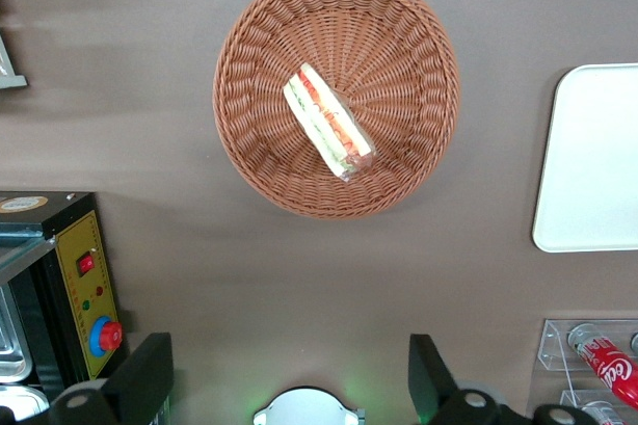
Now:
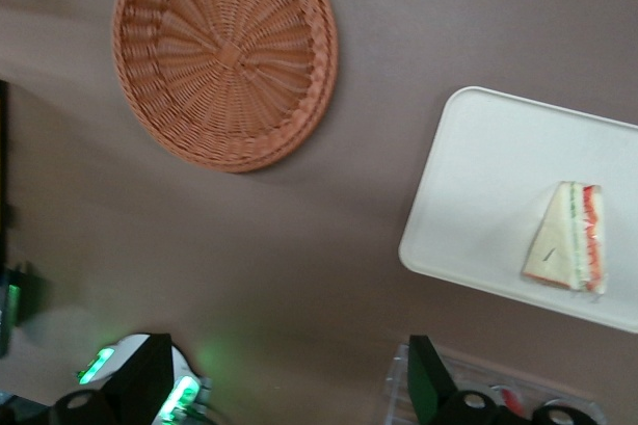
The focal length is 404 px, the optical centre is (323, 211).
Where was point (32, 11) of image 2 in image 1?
[107, 114]
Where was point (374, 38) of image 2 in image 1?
[475, 45]
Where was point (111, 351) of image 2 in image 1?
[265, 417]
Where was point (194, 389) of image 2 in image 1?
[355, 424]
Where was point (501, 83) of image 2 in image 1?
[607, 54]
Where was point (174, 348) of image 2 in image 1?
[325, 394]
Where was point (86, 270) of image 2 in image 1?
[218, 349]
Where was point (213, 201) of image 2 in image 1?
[338, 245]
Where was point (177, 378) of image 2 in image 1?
[342, 421]
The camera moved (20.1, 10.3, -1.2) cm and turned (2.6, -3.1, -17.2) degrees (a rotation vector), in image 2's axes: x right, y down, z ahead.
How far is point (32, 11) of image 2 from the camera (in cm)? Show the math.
In image 1: (107, 114)
Lens distortion: small
Corrected for the turn = (107, 114) rotated by (-2.6, 3.1, 17.2) degrees = (170, 81)
Disparity in x = 170 − 32 = 138 px
Pixels from centre = 170 − 323 = -153 px
Depth = (focal length × move right − pixels from centre × move ahead) / disparity = (404 × 20.1 − (-153) × (-1.2)) / 138 = (8120.4 − 183.6) / 138 = 7936.8 / 138 = 57.5 cm
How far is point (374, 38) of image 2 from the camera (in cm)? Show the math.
In image 1: (475, 45)
Lens distortion: small
Corrected for the turn = (475, 45) rotated by (-2.6, 3.1, 17.2) degrees = (538, 118)
Disparity in x = 538 − 374 = 164 px
Pixels from centre = 538 − 323 = 215 px
Depth = (focal length × move right − pixels from centre × move ahead) / disparity = (404 × 20.1 − 215 × (-1.2)) / 164 = (8120.4 − (-258)) / 164 = 8378.4 / 164 = 51.1 cm
